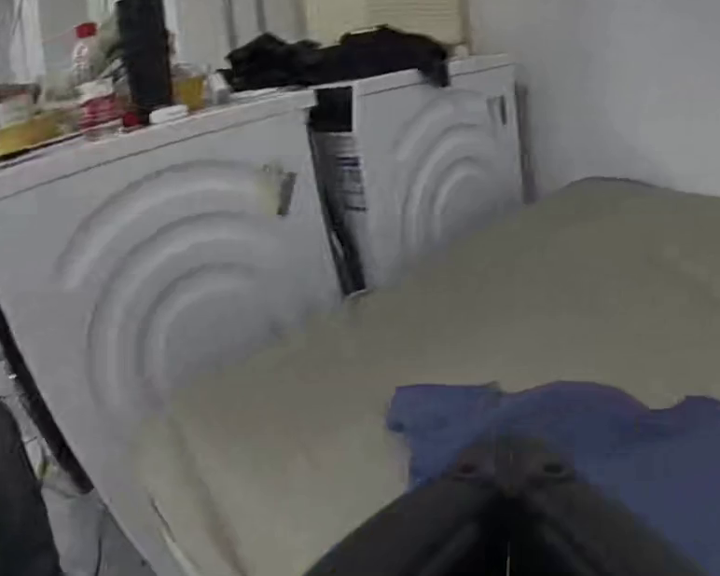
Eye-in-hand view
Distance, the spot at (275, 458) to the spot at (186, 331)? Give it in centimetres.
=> ~31.4 cm
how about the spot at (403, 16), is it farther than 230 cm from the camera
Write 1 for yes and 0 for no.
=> 0
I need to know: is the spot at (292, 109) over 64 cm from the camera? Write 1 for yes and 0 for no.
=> 1
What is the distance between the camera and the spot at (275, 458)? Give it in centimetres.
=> ~57.7 cm
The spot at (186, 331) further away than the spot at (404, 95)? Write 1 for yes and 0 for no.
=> 0
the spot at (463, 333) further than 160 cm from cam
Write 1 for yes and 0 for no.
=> 0
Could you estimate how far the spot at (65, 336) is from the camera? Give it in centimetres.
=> ~68.8 cm
